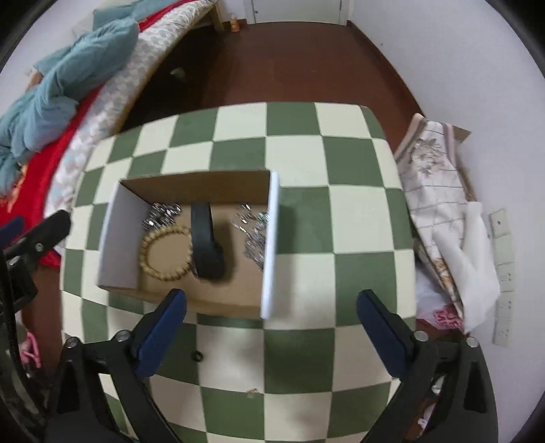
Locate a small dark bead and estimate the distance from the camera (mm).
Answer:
(197,356), 198 mm

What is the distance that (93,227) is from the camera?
0.255 meters

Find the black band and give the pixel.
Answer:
[206, 245]

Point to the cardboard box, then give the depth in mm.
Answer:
(116, 235), 188 mm

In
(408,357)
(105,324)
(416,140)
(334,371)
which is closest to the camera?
(408,357)

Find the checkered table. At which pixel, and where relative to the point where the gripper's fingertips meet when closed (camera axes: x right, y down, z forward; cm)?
[307, 341], offset (3.6, 7.9, 6.9)

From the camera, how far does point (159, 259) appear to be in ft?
0.760

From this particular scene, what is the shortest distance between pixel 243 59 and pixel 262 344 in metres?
1.487

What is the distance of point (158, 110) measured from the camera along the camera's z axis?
0.925 m

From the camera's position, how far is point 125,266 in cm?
20.3

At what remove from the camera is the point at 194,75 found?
996mm

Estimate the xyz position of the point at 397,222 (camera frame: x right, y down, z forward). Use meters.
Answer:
(0.155, -0.011, 0.224)

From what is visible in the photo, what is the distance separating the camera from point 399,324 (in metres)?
0.072

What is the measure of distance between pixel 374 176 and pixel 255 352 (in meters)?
0.254

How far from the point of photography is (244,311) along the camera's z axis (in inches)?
6.37

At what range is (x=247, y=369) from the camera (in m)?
0.193

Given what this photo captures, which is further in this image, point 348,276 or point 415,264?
point 415,264

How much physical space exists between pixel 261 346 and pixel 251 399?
73 mm

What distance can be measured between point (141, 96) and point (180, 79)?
0.966ft

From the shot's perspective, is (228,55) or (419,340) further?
(228,55)

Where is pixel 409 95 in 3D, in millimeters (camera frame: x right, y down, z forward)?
(762, -751, 790)
